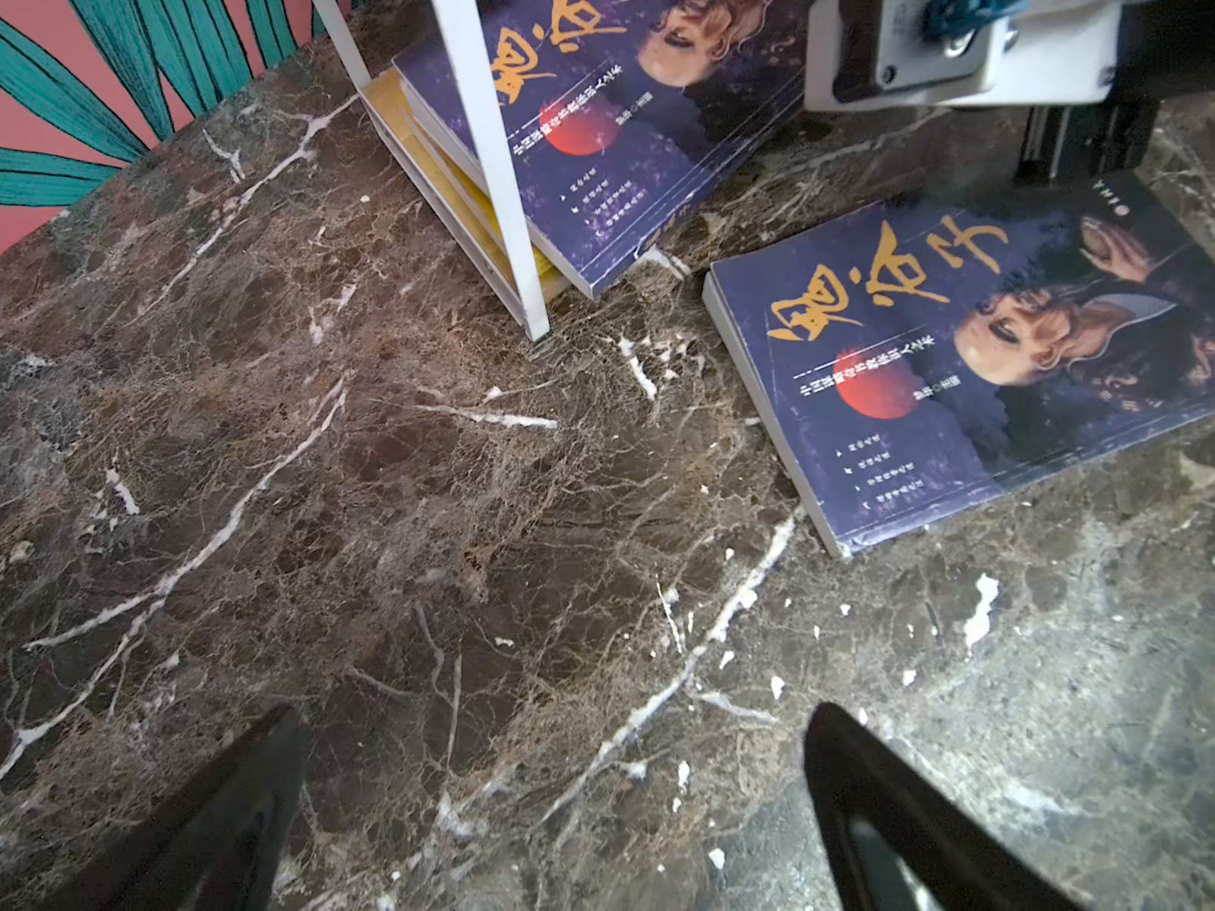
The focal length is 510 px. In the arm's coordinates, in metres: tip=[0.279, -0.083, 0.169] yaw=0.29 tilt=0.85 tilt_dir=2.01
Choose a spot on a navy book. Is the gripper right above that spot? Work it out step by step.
Navy book: at (642, 89)
Going straight down, the gripper lands at: (605, 682)
Offset right in the image ≈ 0.034 m
Offset up in the image ≈ 0.264 m
Image right, in the arm's axes = (cos(yaw), sin(yaw)) = (cos(0.29), sin(0.29)) = (0.958, 0.286)
Image up, in the arm's axes = (-sin(yaw), cos(yaw)) = (-0.286, 0.958)
Move = offset right × image right + offset up × image up = 0.034 × (0.958, 0.286) + 0.264 × (-0.286, 0.958) = (-0.043, 0.263) m
New position = tip + move = (0.279, -0.083) + (-0.043, 0.263) = (0.236, 0.180) m
Distance to move = √((-0.043)² + 0.263²) = 0.266 m
Lined up (within 0.02 m)? 0.266 ≥ 0.02, so no
